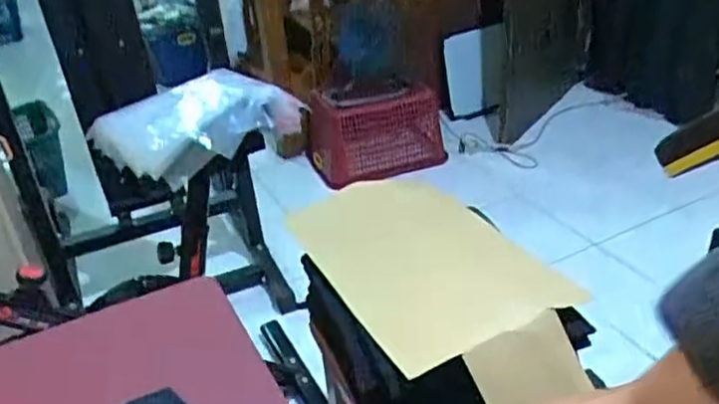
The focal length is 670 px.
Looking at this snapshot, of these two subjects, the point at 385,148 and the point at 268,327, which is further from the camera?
the point at 385,148

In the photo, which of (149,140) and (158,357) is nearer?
(158,357)

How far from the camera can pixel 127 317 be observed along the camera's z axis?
81.9 cm

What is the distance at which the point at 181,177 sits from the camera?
1.338m

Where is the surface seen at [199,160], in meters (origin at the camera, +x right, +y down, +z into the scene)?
(-0.311, -0.080, 1.295)

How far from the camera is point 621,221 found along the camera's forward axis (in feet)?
8.259

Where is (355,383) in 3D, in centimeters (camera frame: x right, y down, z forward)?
(-0.5, 22.0, 80.4)

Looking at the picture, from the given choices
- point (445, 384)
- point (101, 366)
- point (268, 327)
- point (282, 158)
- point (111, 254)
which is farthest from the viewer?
point (282, 158)

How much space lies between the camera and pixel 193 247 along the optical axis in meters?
1.545

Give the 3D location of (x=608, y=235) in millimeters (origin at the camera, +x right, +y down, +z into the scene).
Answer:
(931, 124, 2481)

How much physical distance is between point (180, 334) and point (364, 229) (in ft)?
1.994

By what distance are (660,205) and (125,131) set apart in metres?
2.111

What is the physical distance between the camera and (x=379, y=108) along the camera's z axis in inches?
102.79

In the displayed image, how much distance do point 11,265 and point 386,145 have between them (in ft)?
5.334

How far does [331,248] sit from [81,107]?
110.5cm

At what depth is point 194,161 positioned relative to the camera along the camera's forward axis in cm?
129.5

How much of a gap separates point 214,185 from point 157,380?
1.317 metres

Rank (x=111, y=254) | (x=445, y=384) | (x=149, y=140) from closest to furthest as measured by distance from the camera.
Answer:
(x=445, y=384) → (x=149, y=140) → (x=111, y=254)

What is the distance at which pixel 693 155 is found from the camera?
800 mm

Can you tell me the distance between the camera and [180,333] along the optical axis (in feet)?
2.775

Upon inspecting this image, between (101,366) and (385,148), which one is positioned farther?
(385,148)

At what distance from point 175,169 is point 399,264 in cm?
48.1

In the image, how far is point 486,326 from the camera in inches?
49.83
